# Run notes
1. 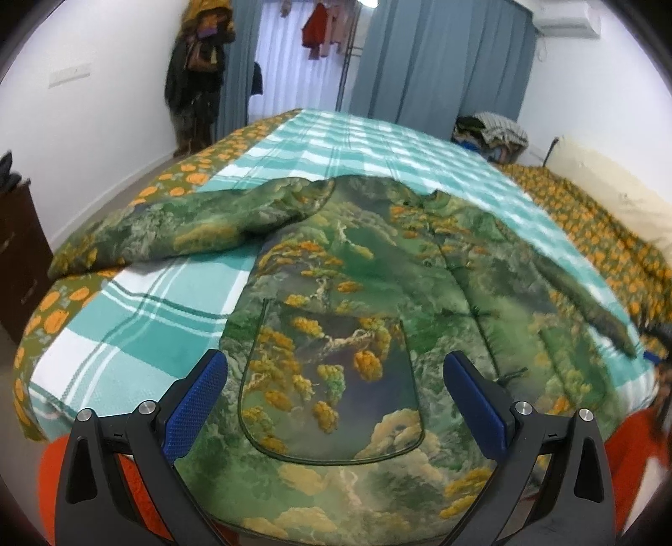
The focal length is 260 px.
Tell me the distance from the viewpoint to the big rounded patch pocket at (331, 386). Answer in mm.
183 millimetres
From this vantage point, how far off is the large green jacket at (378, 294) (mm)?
269 millimetres
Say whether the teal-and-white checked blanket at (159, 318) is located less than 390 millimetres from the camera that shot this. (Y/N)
Y
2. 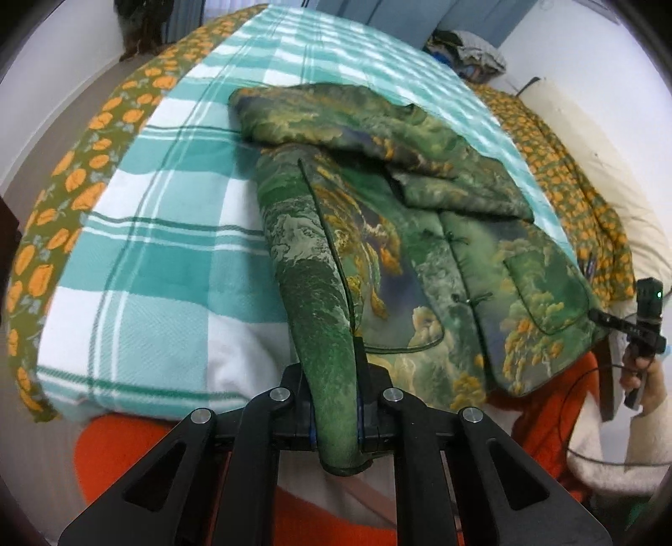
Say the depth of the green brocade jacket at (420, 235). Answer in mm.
282 millimetres
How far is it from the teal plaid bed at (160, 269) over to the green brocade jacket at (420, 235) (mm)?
273 millimetres
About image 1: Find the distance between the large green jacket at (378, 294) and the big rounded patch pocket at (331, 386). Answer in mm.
118 millimetres
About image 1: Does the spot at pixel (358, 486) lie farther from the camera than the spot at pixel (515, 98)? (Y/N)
N
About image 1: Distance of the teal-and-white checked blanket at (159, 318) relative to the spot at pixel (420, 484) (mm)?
269 millimetres
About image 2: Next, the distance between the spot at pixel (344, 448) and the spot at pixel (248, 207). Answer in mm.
245 millimetres
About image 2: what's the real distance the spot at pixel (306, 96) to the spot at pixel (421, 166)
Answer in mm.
208 millimetres
